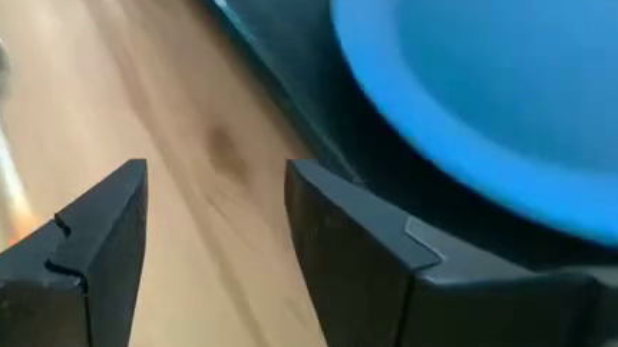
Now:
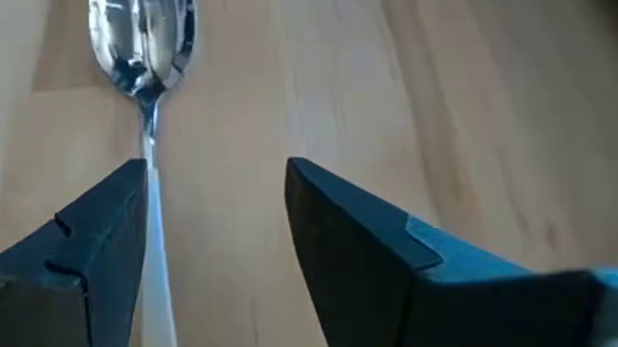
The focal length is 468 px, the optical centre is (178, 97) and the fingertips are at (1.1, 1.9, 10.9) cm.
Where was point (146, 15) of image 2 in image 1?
out of view
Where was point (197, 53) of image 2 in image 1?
[13, 75]
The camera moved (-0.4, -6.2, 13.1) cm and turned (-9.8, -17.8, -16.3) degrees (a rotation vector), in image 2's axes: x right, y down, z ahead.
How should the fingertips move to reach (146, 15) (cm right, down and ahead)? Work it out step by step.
Same point in image 1: out of view, so can't triangulate
Estimated depth ≈ 13.4 cm
Right of the camera = (x − centre x) × depth ÷ focal length = (146 − 178) × 13.4 ÷ 468 = -0.9 cm
Down from the camera = (y − centre y) × depth ÷ focal length = (15 − 97) × 13.4 ÷ 468 = -2.3 cm
Offset = (right, down, depth) − fingertips = (-0.9, -2.3, 13.4) − (1.1, 1.9, 10.9) = (-2.0, -4.2, 2.5) cm
Between the fingers? no
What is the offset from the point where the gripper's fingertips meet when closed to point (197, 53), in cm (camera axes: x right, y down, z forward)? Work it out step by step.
Same point in image 1: (13, 75)
Lens distortion: small
Corrected for the turn = (13, 75) rotated by (9.8, 17.8, 16.3) degrees = (184, -27)
Shift in y = -27 − 53 = -80 px
Pixels from centre = -27 − 97 = -124 px
Depth = (focal length × move down − pixels from centre × move ahead) ÷ shift = (468 × (-6.2) − (-124) × 13.1) ÷ (-80) = (-2901.6 − (-1624.4)) ÷ (-80) = -1277.2 ÷ (-80) = 16.0 cm
Right of the camera = (x − centre x) × depth ÷ focal length = (197 − 178) × 16.0 ÷ 468 = 0.6 cm
Down from the camera = (y − centre y) × depth ÷ focal length = (53 − 97) × 16.0 ÷ 468 = -1.5 cm
Offset = (right, down, depth) − fingertips = (0.6, -1.5, 16.0) − (1.1, 1.9, 10.9) = (-0.5, -3.4, 5.1) cm
Between the fingers? no
